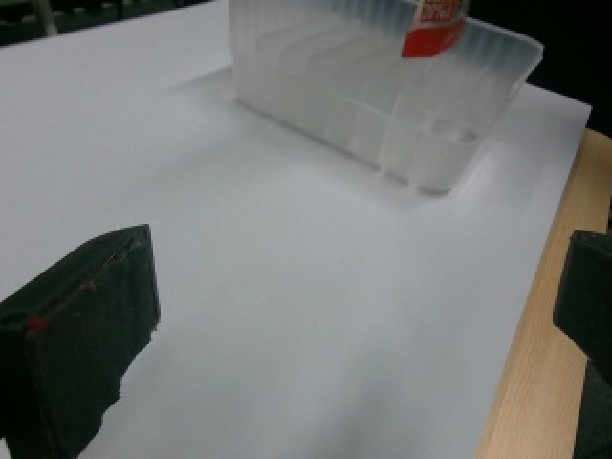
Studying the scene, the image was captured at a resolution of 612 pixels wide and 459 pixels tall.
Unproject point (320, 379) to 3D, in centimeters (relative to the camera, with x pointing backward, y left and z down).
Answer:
(-19.7, -0.7, 7.2)

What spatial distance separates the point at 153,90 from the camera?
37.9cm

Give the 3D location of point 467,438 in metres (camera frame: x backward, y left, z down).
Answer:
(-0.185, -0.073, 0.095)

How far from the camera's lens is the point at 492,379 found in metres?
0.207

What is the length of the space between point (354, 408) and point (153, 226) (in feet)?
0.517

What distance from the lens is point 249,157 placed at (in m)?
0.321

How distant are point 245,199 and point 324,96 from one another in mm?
101

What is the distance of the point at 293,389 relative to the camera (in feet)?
0.631

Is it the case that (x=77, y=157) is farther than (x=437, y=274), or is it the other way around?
(x=77, y=157)

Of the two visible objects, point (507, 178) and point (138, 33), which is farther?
point (138, 33)

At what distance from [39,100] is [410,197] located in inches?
12.13

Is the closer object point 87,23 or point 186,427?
point 186,427

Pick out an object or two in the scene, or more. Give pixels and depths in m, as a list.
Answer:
- container [370, 94]: 0.328 m

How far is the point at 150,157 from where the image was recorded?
0.305 metres

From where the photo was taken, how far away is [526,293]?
254 mm

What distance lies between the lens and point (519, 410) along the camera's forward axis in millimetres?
211

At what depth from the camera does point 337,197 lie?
0.979ft

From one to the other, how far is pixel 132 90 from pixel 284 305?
10.36 inches
